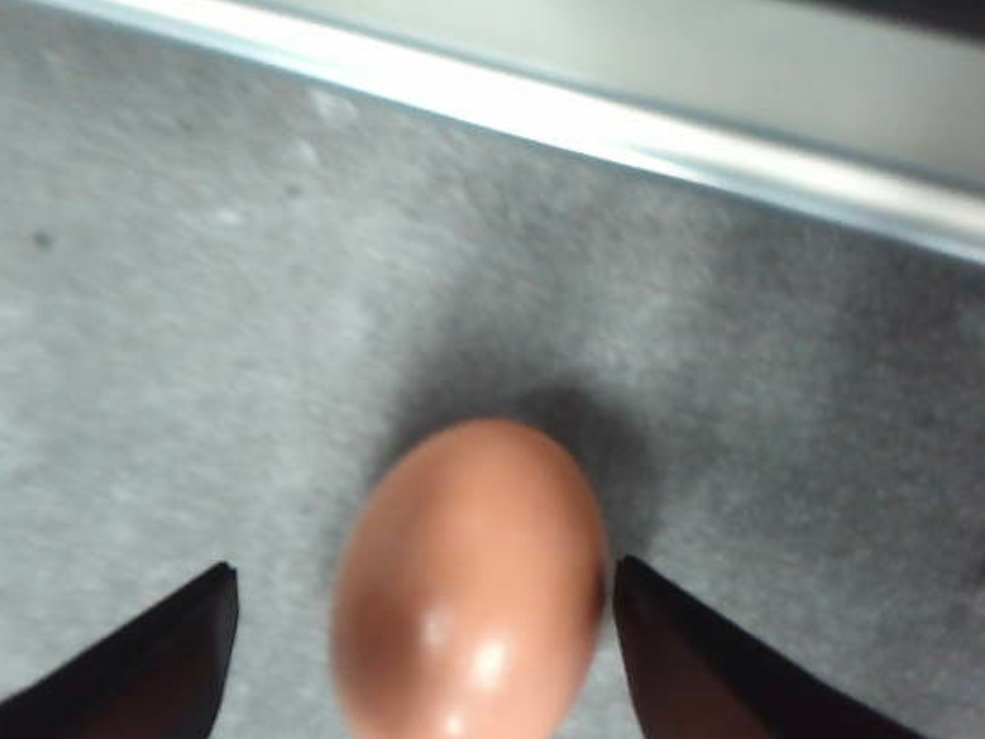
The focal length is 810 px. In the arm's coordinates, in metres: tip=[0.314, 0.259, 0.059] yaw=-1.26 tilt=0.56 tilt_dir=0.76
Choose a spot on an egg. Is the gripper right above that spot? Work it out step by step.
Egg: at (472, 573)
Going straight down, the gripper lands at: (431, 586)
Gap right in the image: about 0.007 m
Gap up in the image: about 0.003 m
Image right, in the arm's axes = (cos(yaw), sin(yaw)) = (cos(-1.26), sin(-1.26)) = (0.306, -0.952)
Image up, in the arm's axes = (-sin(yaw), cos(yaw)) = (0.952, 0.306)
Move = gap right * image right + gap up * image up = 0.007 * (0.306, -0.952) + 0.003 * (0.952, 0.306) = (0.005, -0.006) m
Target = tip + move = (0.314, 0.259) + (0.005, -0.006) = (0.319, 0.253) m
Length of the move = sqrt(0.005^2 + (-0.006)^2) = 0.008 m
Lined up (within 0.02 m)? 0.008 < 0.02, so yes
